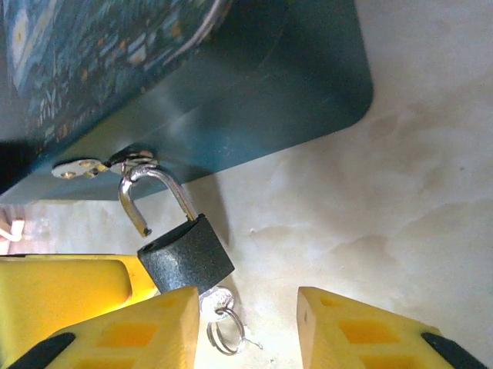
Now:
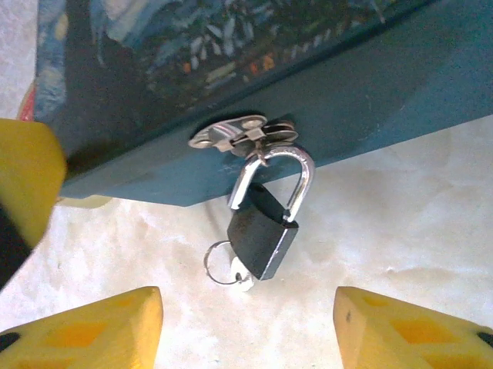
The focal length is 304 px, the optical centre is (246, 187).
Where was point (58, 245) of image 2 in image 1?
[55, 237]
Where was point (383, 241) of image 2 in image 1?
[247, 207]
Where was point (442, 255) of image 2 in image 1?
[283, 215]
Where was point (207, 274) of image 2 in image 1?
hidden
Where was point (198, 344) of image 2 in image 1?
hidden
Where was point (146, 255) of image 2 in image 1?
[108, 238]
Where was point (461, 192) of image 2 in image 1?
[293, 160]
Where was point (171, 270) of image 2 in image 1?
[123, 248]
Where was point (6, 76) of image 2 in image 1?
hidden
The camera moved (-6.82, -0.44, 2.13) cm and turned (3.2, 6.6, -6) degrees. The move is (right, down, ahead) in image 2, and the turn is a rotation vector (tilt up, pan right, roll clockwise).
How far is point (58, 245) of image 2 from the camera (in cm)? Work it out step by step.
Match in image 1: (55, 237)
Lens distortion: small
With the camera's turn undone = (55, 237) rotated by (-3.2, -6.6, 6) degrees = (-6, 235)
Disparity in x = -6 - 58 = -64 px
Pixels from centre = -6 - 246 = -252 px
Depth = (focal length * move right - pixels from centre * move ahead) / disparity = (304 * (-6.82) - (-252) * 2.13) / (-64) = (-2073.28 - (-536.76)) / (-64) = -1536.52 / (-64) = 24.0 cm
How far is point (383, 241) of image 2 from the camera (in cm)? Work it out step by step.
Match in image 1: (247, 207)
Lens distortion: small
With the camera's turn undone = (247, 207) rotated by (-3.2, -6.6, 6) degrees = (209, 222)
Disparity in x = 209 - 383 = -174 px
Pixels from centre = 209 - 246 = -37 px
Depth = (focal length * move right - pixels from centre * move ahead) / disparity = (304 * (-6.82) - (-37) * 2.13) / (-174) = (-2073.28 - (-78.81)) / (-174) = -1994.47 / (-174) = 11.5 cm
